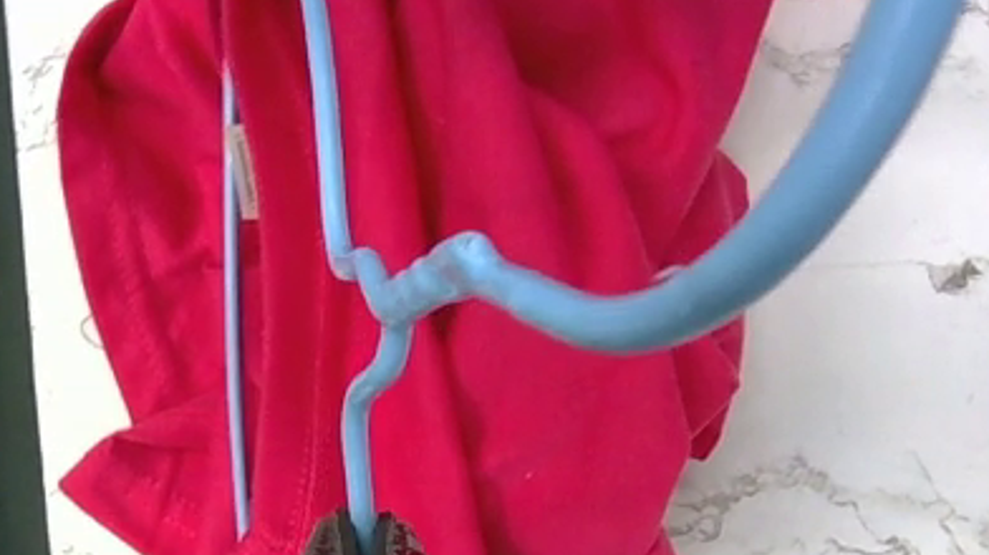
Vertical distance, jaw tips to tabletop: 14.2 cm
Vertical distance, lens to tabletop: 28.9 cm
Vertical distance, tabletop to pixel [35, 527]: 0.0 cm
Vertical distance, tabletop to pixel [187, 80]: 2.6 cm
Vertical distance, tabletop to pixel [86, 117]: 1.9 cm
